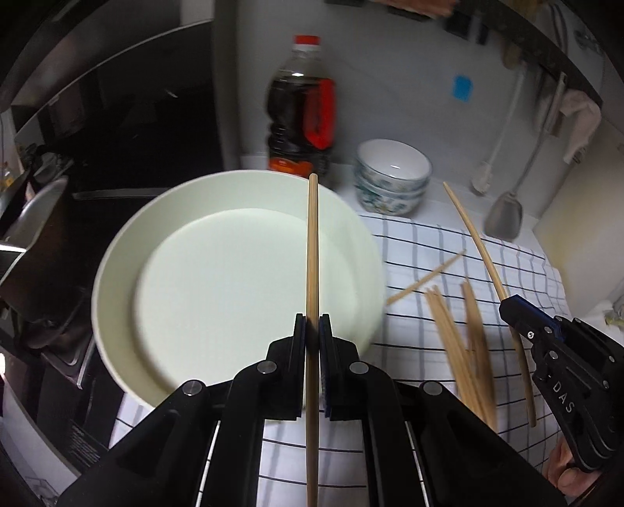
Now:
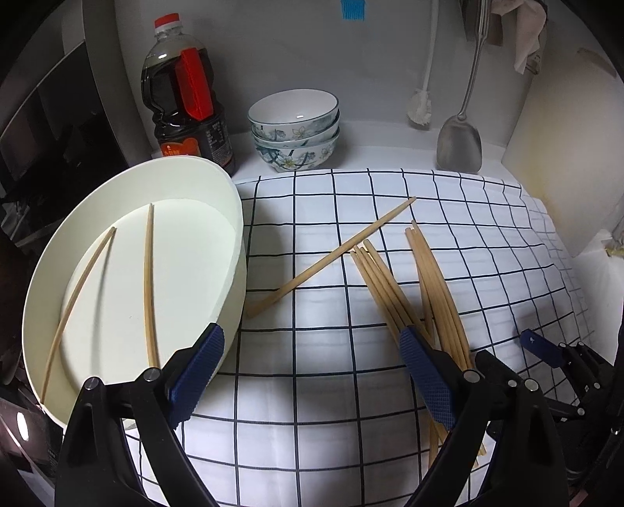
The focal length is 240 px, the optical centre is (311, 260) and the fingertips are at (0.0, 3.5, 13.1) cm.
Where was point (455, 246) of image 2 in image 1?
[492, 300]
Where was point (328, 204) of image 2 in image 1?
[409, 250]
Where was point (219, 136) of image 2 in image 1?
[327, 166]
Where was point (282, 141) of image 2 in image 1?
[384, 189]
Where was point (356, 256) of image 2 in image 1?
[428, 296]
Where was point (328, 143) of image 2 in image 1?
[417, 199]
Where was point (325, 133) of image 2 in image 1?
[418, 191]
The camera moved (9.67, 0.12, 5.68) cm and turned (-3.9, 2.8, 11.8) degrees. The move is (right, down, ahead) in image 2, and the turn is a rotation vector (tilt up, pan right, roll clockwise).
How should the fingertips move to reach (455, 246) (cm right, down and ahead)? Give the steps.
In image 1: (492, 300)
Lens distortion: too large to triangulate
Depth ≈ 24.3 cm
Right of the camera ≈ 16.7 cm
Down from the camera ≈ -1.7 cm
From the fingertips = (right, down, depth) - fingertips = (16.7, -1.7, 24.3) - (0.0, 3.5, 13.1) = (16.7, -5.2, 11.2) cm
Would the fingertips close on that exact spot? no
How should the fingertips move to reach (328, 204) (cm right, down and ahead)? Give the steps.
In image 1: (409, 250)
Lens distortion: too large to triangulate
Depth ≈ 27.0 cm
Right of the camera = (x - centre x) × depth / focal length = (328 - 311) × 27.0 / 240 = 1.9 cm
Down from the camera = (y - centre y) × depth / focal length = (204 - 260) × 27.0 / 240 = -6.3 cm
From the fingertips = (right, down, depth) - fingertips = (1.9, -6.3, 27.0) - (0.0, 3.5, 13.1) = (1.9, -9.8, 13.9) cm
Would the fingertips close on that exact spot? no
